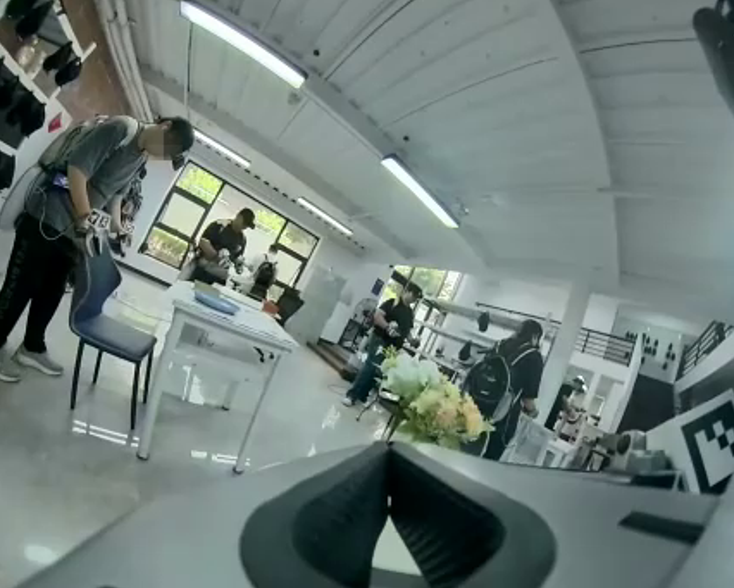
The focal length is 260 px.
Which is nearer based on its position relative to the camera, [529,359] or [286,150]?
[529,359]

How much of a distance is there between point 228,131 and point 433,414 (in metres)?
4.269

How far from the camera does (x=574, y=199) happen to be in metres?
1.957

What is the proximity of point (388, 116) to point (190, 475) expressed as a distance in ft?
10.010

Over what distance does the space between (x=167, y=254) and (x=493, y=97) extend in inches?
219.21

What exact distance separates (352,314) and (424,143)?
364.5 centimetres

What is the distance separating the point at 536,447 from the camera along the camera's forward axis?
57.28 inches

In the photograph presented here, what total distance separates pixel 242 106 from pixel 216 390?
3.373 metres

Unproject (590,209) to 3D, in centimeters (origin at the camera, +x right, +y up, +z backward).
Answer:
(208.9, 84.3, -193.2)

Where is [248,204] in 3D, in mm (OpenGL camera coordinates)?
(-2318, 1776, -4806)

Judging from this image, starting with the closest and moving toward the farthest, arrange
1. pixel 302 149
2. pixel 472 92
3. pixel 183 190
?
pixel 472 92
pixel 302 149
pixel 183 190

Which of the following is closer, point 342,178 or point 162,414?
point 162,414

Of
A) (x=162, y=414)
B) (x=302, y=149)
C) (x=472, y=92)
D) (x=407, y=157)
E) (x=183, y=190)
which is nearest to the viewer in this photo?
(x=162, y=414)

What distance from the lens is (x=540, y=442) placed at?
144.7 cm

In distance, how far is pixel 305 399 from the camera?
2675mm

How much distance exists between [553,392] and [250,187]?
19.116 feet

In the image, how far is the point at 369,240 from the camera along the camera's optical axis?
498.0cm

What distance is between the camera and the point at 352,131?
2.349m

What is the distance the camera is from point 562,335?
2.637m

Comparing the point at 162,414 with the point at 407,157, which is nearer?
the point at 162,414

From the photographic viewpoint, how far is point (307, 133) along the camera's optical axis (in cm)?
300.6

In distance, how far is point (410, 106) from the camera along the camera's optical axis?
2014 millimetres

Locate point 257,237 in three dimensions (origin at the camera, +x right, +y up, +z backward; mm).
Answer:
(-2118, 1115, -4838)
